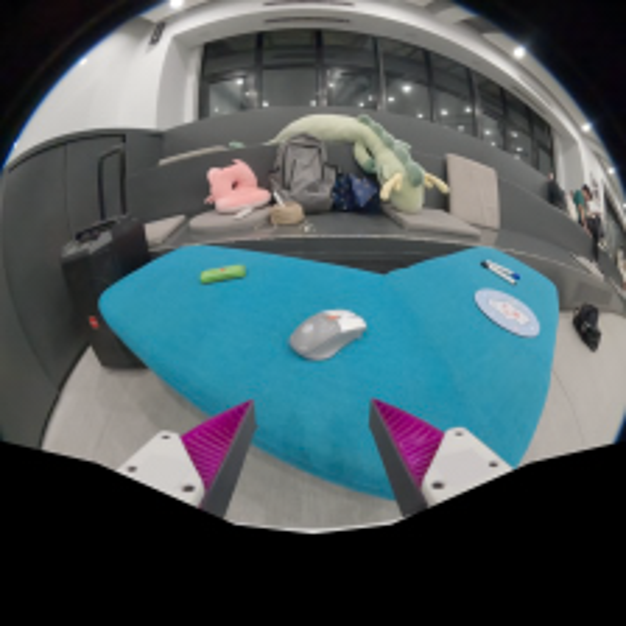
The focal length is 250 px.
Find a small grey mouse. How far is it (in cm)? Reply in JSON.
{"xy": [322, 336], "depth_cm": 34.3}
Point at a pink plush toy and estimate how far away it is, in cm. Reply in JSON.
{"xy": [233, 188], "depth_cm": 116.0}
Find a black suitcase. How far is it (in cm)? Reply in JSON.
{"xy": [118, 252], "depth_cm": 59.3}
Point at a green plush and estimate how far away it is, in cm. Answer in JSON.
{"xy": [403, 180], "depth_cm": 98.5}
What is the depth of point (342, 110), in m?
1.356
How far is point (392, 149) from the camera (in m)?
0.993
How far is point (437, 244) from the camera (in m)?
0.889
